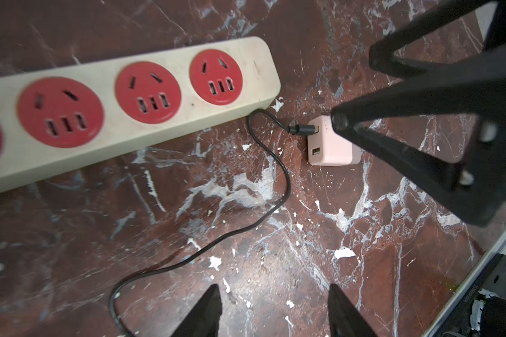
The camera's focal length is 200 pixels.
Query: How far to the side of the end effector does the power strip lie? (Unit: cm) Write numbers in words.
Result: left: twelve centimetres
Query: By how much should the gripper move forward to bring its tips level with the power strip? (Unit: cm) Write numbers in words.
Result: four centimetres
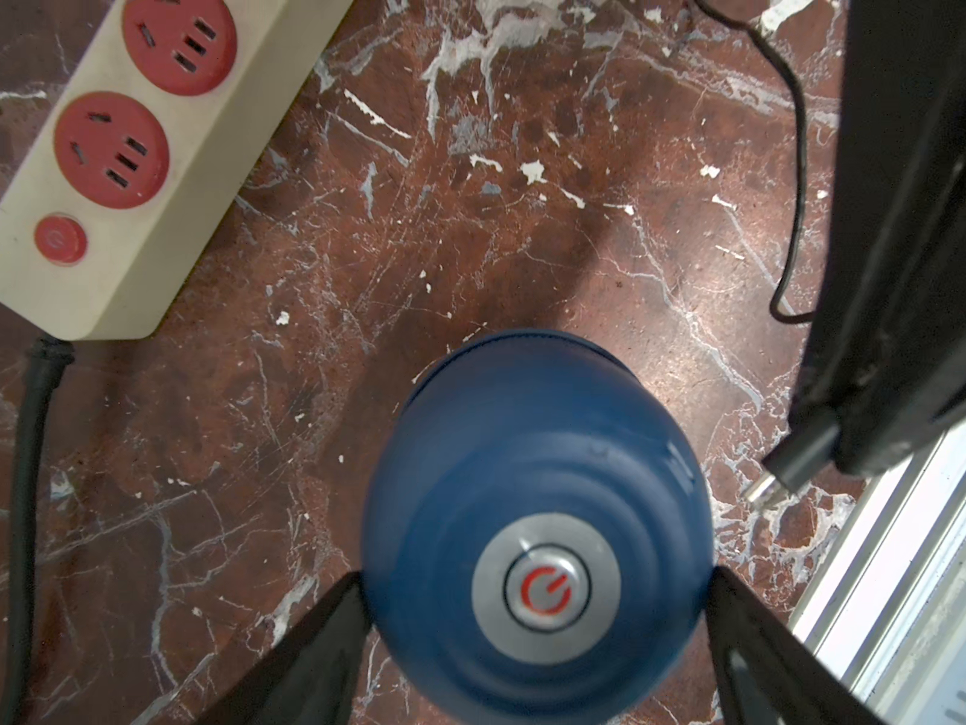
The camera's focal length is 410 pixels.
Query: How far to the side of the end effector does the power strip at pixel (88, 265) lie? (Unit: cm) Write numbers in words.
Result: left: sixteen centimetres
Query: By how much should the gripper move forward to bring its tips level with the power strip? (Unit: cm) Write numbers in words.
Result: eight centimetres
